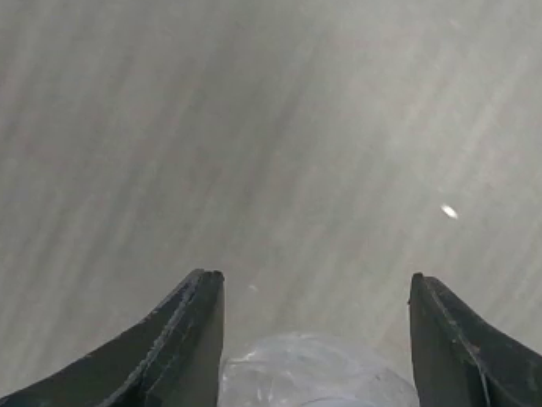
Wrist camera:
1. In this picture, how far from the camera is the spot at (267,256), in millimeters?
Around 282 millimeters.
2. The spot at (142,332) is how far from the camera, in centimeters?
Maybe 10.4 centimeters.
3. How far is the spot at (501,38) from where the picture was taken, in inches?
Approximately 9.9 inches.
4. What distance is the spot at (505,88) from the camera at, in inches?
Depth: 10.1 inches.
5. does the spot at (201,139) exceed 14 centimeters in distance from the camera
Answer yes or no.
Yes
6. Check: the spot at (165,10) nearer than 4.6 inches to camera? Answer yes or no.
No
